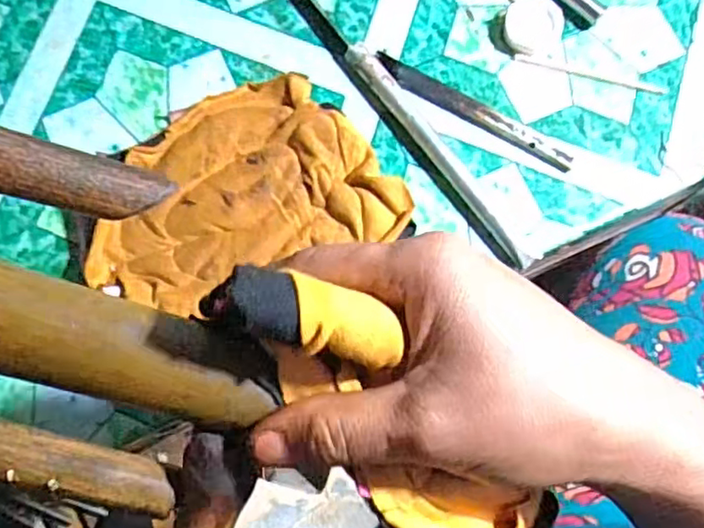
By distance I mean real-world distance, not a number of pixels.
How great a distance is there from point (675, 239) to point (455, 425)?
0.35m

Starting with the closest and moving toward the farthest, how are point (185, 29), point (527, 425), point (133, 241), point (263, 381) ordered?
point (527, 425) → point (263, 381) → point (133, 241) → point (185, 29)

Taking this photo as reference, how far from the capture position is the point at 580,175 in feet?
1.15

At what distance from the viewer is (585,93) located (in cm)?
36.3

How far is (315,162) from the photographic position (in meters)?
0.34

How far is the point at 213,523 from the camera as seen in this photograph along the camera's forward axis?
0.690ft

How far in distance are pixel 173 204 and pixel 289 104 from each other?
8.3 cm

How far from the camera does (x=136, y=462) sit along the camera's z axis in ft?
0.69

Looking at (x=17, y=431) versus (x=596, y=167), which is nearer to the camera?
(x=17, y=431)

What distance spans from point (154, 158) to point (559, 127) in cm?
22.7

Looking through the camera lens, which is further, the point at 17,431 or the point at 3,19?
the point at 3,19

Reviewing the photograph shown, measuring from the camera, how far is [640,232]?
1.519 ft

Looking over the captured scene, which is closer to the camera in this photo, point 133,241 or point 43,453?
point 43,453

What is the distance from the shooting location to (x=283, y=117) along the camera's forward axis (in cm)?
34.9

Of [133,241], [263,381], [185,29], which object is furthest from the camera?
[185,29]

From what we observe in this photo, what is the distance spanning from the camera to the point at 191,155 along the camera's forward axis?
0.35 m

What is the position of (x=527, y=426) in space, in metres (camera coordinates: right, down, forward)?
(0.047, 0.043, 0.167)

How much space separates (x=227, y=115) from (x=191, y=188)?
1.84 inches

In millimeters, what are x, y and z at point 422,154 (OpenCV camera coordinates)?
(40, -61, 354)

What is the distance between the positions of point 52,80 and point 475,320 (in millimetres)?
308

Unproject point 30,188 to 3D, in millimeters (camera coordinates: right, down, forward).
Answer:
(-87, -20, 173)

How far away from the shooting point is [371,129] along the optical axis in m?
0.36

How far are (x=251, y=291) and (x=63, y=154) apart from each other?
0.06m
